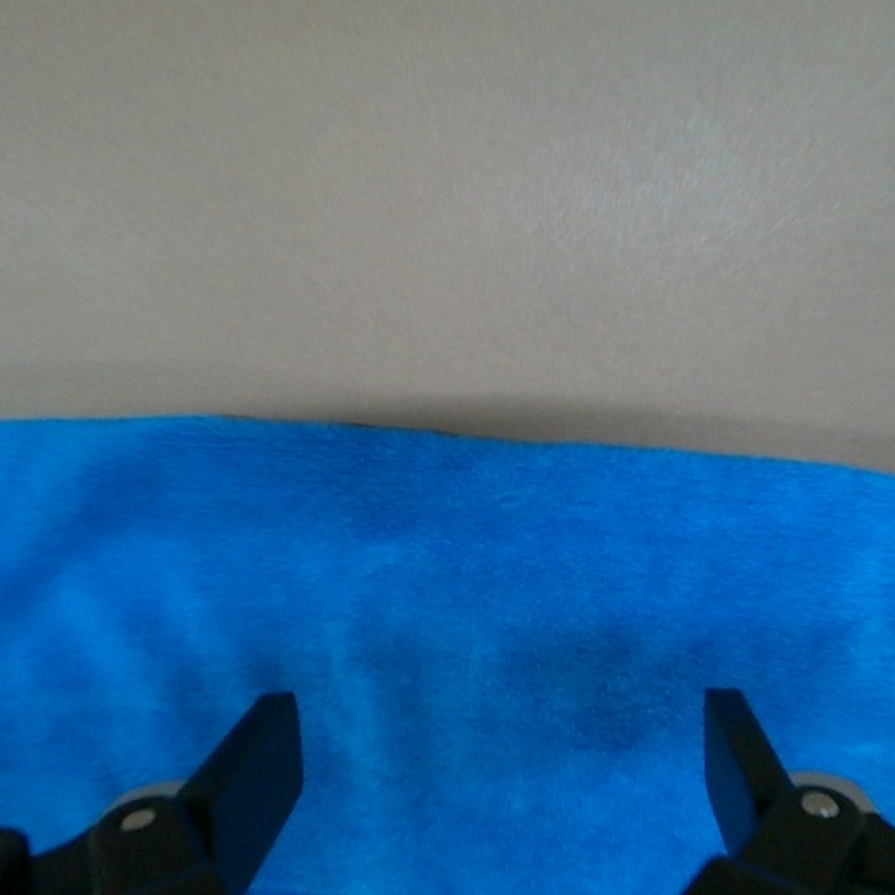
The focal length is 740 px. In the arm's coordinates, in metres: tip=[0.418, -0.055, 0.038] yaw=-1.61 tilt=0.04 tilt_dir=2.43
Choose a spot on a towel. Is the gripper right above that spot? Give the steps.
Towel: pixel (497, 621)
Where the gripper would land: (512, 644)
Offset right in the picture ~ -0.004 m
Offset up in the picture ~ 0.007 m
Picture right, in the arm's axes = (cos(yaw), sin(yaw)) = (cos(-1.61), sin(-1.61)) = (-0.039, -0.999)
Picture up, in the arm's axes = (-sin(yaw), cos(yaw)) = (0.999, -0.039)
Move = offset right * picture right + offset up * picture up = -0.004 * (-0.039, -0.999) + 0.007 * (0.999, -0.039) = (0.007, 0.004) m
Goal = tip + move = (0.418, -0.055) + (0.007, 0.004) = (0.425, -0.051) m
Length of the move = sqrt(0.007**2 + 0.004**2) = 0.008 m
Lined up (within 0.02 m)? 0.008 < 0.02, so yes
